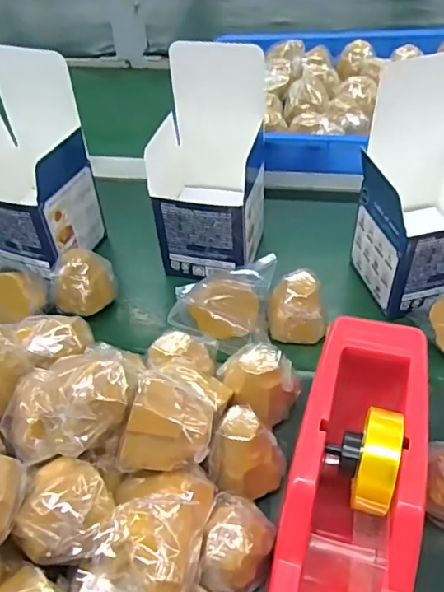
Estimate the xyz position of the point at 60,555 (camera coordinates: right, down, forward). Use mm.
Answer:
(-85, 137, 276)

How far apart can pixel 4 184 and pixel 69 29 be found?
1.227 meters

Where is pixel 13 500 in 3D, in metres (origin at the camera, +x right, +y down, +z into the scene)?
(-0.109, 0.107, 0.274)

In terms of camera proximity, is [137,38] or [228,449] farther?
[137,38]

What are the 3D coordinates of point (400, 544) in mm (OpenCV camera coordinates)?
(91, 126, 269)

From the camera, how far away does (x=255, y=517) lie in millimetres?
307

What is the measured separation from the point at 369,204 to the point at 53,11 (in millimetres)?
1356

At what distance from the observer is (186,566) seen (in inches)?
10.10

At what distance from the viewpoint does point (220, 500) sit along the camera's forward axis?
31.3cm

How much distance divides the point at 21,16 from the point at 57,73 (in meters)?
1.186

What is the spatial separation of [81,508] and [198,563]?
6.9 centimetres

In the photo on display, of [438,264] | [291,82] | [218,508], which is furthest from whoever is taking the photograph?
[291,82]

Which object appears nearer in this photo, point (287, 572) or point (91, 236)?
point (287, 572)

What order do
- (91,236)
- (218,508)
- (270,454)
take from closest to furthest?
(218,508), (270,454), (91,236)

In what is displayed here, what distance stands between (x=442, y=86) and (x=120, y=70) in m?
0.522

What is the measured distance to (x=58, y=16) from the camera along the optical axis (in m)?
1.487

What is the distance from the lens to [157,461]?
30.6cm

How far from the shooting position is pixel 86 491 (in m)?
0.289

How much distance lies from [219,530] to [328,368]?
11.2 cm

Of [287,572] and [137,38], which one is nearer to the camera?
[287,572]

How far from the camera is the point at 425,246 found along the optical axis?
40.7 cm

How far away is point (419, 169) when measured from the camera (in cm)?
44.8

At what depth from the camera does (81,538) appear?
280mm
